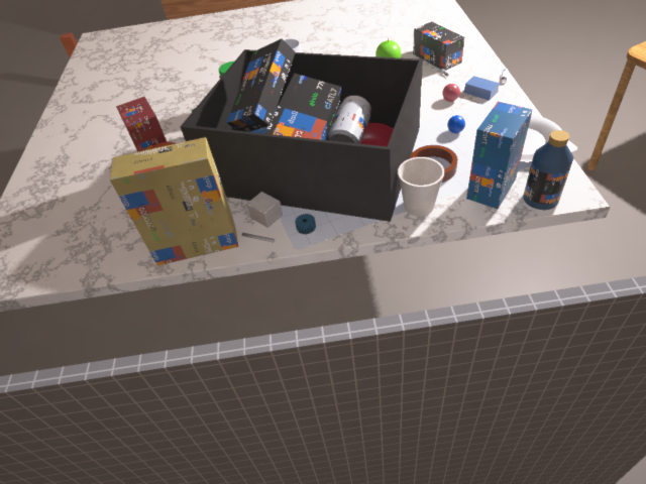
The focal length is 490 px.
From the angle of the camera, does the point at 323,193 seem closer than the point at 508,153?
No

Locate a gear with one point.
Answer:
(305, 224)

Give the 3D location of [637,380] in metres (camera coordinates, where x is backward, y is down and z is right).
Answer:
(-0.667, 0.188, 0.426)

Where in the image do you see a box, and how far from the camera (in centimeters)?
(176, 201), 82.2 centimeters

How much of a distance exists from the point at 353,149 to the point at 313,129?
0.132m

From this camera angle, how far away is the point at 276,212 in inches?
37.55

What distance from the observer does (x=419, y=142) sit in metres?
1.087

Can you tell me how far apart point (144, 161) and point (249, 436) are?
45.1cm

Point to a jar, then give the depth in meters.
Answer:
(350, 120), 0.994 meters

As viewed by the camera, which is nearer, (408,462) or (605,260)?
(408,462)

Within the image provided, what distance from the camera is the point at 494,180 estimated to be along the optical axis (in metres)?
0.886

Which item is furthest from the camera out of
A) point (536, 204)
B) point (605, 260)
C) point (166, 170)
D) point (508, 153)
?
point (605, 260)

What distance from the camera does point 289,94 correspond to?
96.5 centimetres

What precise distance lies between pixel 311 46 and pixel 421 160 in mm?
708

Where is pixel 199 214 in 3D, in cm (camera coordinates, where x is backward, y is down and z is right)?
(-85.3, -4.8, -21.4)

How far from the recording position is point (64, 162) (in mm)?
1179

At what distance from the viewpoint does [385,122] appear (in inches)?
44.33

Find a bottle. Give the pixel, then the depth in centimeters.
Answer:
(548,172), 85.2 centimeters

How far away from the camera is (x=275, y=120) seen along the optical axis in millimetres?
933

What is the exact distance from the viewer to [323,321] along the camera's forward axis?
1.515 meters

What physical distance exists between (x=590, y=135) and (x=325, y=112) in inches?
58.73
